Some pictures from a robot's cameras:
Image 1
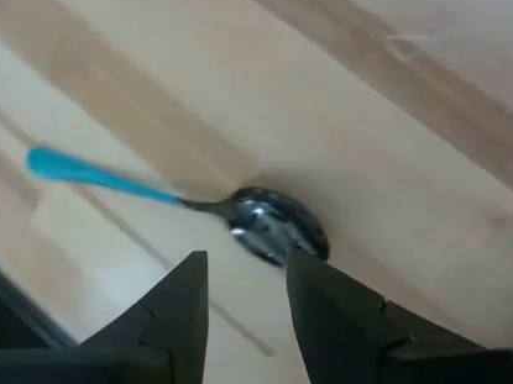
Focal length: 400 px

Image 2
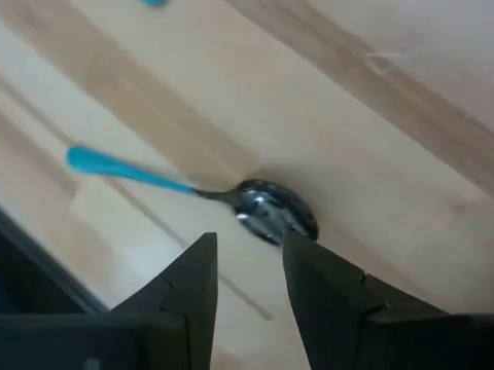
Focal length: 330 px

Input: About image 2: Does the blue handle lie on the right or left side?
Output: Left.
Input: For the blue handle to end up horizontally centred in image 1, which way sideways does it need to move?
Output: Right.
